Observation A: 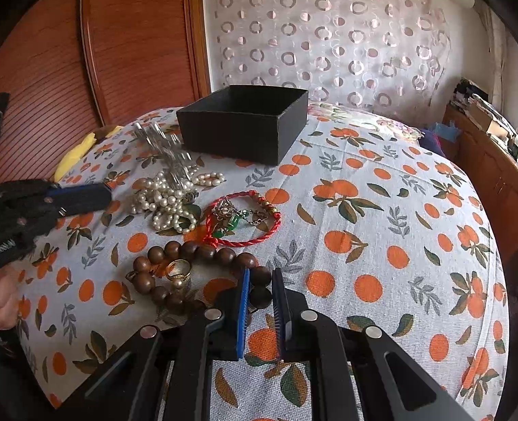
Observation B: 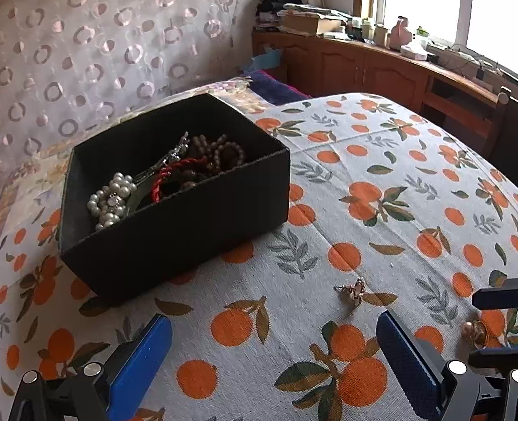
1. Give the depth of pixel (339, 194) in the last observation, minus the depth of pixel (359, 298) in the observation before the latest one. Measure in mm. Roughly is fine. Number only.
73
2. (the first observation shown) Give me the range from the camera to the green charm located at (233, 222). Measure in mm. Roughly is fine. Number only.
162
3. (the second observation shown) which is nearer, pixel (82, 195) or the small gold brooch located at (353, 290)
small gold brooch located at (353, 290)
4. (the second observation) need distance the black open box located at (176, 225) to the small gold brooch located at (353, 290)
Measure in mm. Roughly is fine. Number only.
100
